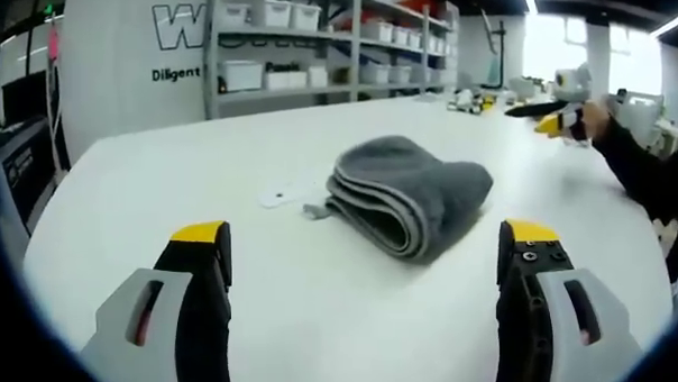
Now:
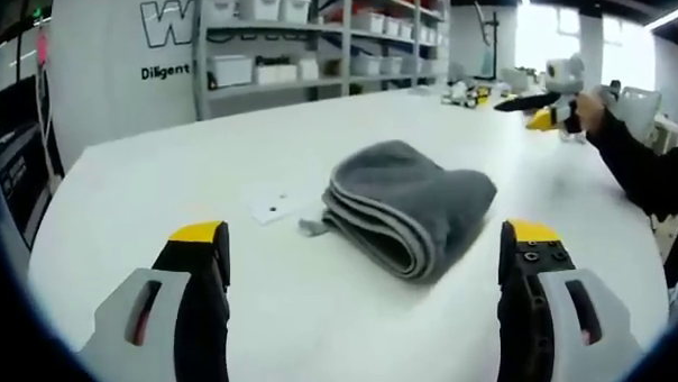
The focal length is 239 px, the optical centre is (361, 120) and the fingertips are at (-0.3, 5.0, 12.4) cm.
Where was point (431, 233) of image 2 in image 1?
[425, 210]
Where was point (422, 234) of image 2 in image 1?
[417, 211]
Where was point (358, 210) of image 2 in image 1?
[359, 192]
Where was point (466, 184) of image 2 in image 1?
[463, 173]
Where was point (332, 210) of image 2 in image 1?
[335, 195]
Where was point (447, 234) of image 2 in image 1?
[442, 214]
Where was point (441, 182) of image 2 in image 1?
[439, 170]
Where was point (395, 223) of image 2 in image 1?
[393, 201]
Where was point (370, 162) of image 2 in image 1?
[373, 152]
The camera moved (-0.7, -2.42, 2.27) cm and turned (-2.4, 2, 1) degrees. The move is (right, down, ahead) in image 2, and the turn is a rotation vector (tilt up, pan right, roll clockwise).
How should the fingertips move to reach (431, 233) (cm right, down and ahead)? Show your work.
Same point in image 1: (425, 210)
Lens distortion: too large to triangulate
Estimated depth ≈ 18.0 cm
Right of the camera ≈ 5.9 cm
Down from the camera ≈ 9.5 cm
Offset = (right, down, depth) - fingertips = (5.9, 9.5, 18.0) - (-0.3, 5.0, 12.4) = (6.2, 4.5, 5.6) cm
Would the fingertips close on that exact spot? no
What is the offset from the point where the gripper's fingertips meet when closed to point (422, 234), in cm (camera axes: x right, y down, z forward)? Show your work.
Same point in image 1: (417, 211)
Lens distortion: too large to triangulate
Estimated depth ≈ 17.8 cm
Right of the camera ≈ 5.0 cm
Down from the camera ≈ 9.4 cm
Offset = (right, down, depth) - fingertips = (5.0, 9.4, 17.8) - (-0.3, 5.0, 12.4) = (5.3, 4.4, 5.4) cm
Would the fingertips close on that exact spot? no
